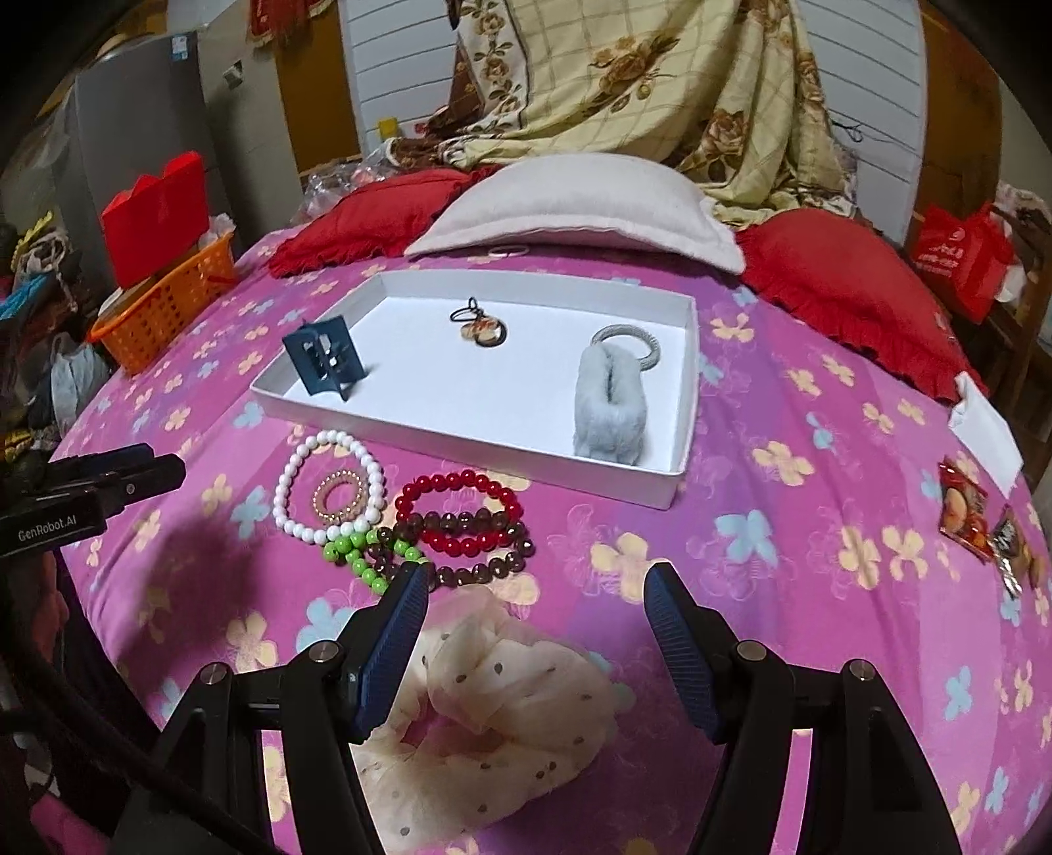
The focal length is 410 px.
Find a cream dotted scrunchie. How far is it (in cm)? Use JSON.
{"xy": [500, 698], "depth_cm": 13.6}
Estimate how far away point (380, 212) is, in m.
0.515
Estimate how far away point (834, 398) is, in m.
0.275
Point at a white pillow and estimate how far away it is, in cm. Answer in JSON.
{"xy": [579, 204], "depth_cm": 40.8}
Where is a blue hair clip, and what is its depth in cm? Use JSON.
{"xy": [326, 359], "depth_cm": 27.7}
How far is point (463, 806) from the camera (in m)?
0.109
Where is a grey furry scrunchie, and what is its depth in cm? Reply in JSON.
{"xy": [609, 408], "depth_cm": 20.6}
